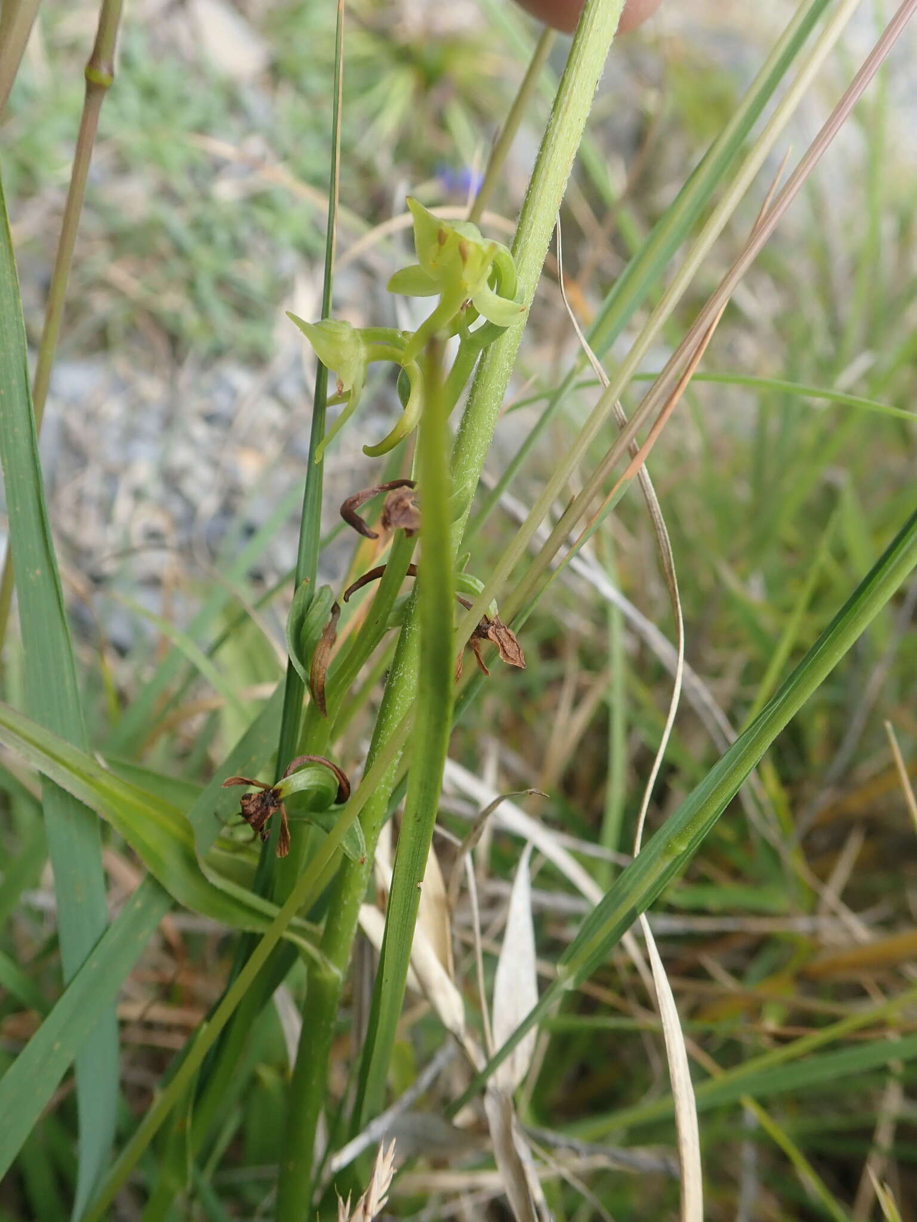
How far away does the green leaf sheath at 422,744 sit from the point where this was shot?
12.4 cm.
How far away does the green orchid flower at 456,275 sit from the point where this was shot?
13.1 cm.
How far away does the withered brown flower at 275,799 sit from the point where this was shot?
14.5 cm.
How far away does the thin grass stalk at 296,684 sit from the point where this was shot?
15.7 cm.
